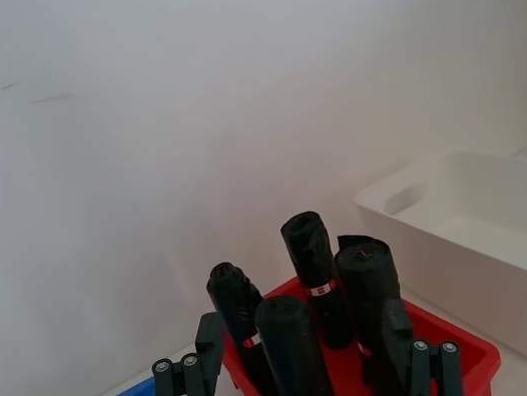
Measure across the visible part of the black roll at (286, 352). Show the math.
Real size ≈ 3.8 cm
Edges: (267, 358), (318, 343)
Size in pixels = √((318 − 267)² + (358 − 343)²) = 53 px
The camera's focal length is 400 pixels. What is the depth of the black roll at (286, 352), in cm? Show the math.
Depth = focal length × real size / size in pixels = 400 × 3.8 / 53 = 28.7 cm
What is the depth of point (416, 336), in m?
0.38
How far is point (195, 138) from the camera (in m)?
0.49
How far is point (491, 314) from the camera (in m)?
0.38
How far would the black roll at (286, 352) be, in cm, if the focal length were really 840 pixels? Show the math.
Depth = focal length × real size / size in pixels = 840 × 3.8 / 53 = 60.2 cm
